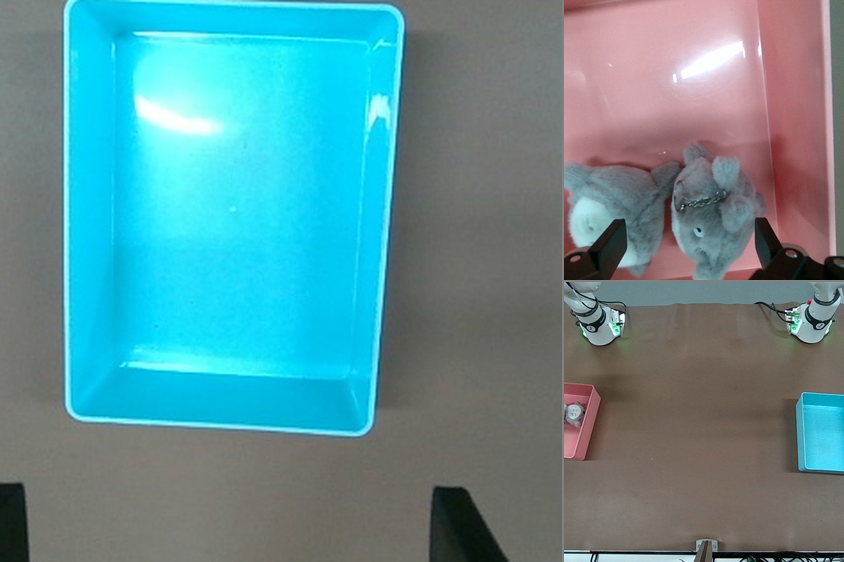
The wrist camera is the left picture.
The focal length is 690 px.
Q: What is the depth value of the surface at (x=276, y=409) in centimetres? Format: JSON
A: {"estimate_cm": 57.6}
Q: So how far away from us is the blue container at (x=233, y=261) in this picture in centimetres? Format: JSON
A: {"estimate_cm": 61.7}
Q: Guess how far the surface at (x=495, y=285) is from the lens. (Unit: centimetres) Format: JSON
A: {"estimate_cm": 62.0}
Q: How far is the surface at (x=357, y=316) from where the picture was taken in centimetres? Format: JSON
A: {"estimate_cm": 61.0}
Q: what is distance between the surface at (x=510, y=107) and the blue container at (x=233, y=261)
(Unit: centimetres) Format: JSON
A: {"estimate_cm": 27.5}
